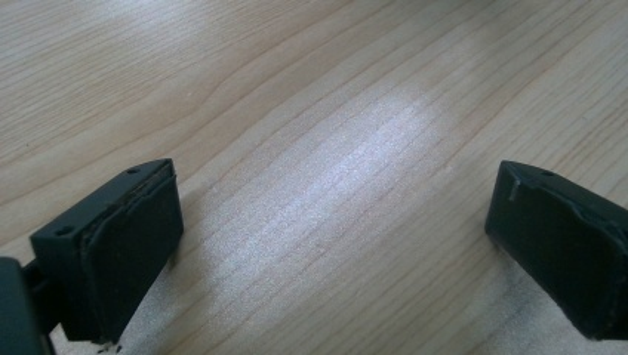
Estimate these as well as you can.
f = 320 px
Please report the distance between the lens and the spot at pixel (122, 33). Tell me briefly.
12.7 cm.
How far into the scene is the spot at pixel (347, 172), counting from the camera? Tell me briefly.
Roughly 10.6 cm from the viewpoint.
Find the real distance, not the image one, between the spot at pixel (122, 33) and the spot at pixel (142, 323). Tell me briefly.
10.9 cm
Depth of the spot at pixel (142, 323) from the viewer? Answer in a sentence.
The spot at pixel (142, 323) sits about 8.7 cm away.
